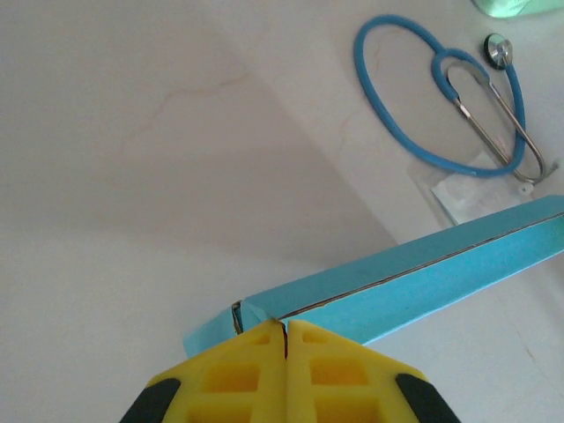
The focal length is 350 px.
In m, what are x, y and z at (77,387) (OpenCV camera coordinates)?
(-0.130, 0.112, 0.217)

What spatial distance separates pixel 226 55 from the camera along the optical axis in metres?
0.316

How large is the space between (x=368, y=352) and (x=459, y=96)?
38.6cm

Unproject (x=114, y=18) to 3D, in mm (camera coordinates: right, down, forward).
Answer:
(-146, -166, 297)

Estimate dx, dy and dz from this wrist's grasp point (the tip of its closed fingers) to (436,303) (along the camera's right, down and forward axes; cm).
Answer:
(5.7, 0.0, 3.8)

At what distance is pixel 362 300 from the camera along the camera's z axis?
0.359 feet

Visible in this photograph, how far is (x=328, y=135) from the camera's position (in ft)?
1.049

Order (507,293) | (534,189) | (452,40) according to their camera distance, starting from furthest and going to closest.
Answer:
1. (452,40)
2. (534,189)
3. (507,293)

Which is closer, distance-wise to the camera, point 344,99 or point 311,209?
point 311,209

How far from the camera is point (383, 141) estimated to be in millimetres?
335

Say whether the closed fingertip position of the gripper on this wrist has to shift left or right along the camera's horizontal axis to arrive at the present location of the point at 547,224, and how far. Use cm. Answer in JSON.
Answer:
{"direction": "right", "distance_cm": 13.3}

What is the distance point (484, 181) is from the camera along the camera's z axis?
1.141ft

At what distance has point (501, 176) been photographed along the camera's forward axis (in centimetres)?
35.7

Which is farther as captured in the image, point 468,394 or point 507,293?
point 507,293

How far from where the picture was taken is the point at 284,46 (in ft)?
1.102

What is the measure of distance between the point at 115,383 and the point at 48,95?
0.713 ft

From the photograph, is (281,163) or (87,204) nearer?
(87,204)

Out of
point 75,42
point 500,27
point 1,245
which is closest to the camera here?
point 1,245

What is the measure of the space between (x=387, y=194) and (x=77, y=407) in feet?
0.929

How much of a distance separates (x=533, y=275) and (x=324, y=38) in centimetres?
31.4

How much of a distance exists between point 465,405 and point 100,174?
34.3 centimetres

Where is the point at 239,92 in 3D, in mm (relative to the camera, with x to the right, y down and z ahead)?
(-39, -105, 308)

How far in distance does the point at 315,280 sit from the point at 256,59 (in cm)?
26.8

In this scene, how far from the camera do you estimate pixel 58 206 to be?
0.244 meters

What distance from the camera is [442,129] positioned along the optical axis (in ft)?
1.178

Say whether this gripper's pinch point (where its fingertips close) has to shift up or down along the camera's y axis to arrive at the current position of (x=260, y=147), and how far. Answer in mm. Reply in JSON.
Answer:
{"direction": "up", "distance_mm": 89}

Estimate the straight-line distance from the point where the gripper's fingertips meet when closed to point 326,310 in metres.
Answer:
0.015
